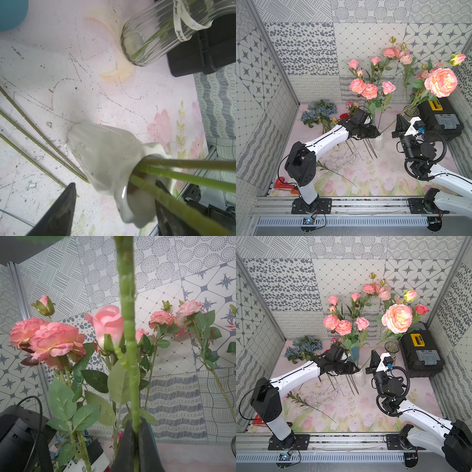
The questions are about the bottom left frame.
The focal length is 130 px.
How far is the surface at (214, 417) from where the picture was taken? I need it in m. around 0.482 meters
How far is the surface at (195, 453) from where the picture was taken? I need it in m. around 0.458 meters
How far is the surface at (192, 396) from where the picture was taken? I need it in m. around 0.506 meters
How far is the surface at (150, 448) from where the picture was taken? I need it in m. around 0.066 meters
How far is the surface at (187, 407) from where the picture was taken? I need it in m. around 0.522 meters
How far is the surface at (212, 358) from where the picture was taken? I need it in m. around 0.278 meters
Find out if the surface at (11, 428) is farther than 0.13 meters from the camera yes
